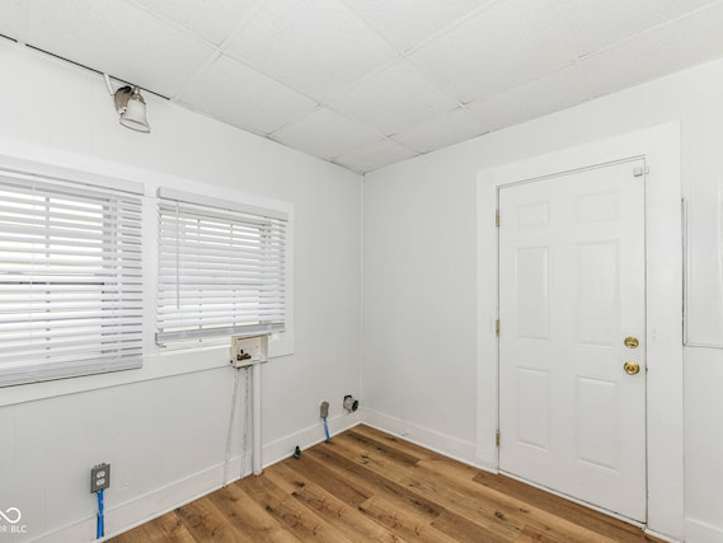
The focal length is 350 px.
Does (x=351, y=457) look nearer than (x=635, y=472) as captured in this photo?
No

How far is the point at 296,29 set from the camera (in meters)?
1.62

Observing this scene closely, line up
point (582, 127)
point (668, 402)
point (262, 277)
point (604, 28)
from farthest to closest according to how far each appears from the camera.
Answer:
point (262, 277) > point (582, 127) > point (668, 402) > point (604, 28)

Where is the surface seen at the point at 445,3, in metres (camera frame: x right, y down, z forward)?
(0.35, -1.12, 1.45)

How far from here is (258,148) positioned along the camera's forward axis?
2.72 meters

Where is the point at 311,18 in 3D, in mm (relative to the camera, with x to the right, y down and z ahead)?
(-215, -1116, 1552)

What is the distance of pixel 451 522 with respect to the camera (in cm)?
203

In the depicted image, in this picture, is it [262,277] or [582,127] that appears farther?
[262,277]

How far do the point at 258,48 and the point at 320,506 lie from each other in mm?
2618

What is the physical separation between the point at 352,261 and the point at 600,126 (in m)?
2.22

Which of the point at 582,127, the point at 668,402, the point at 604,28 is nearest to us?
the point at 604,28

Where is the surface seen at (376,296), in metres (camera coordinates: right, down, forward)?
(0.16, 0.25, 3.40)

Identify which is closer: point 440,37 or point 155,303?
point 440,37

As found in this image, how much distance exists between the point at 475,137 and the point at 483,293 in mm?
1206

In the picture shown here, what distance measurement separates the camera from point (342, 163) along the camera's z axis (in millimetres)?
3273

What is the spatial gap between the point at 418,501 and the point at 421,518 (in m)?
0.15

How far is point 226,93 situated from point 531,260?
7.36 feet

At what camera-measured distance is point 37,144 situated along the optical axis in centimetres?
182

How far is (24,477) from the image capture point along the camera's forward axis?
1.77m

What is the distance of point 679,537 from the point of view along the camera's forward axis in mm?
1788

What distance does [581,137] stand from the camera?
7.14 feet

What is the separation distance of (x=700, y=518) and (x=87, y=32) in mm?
3849

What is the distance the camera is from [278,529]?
6.57 ft
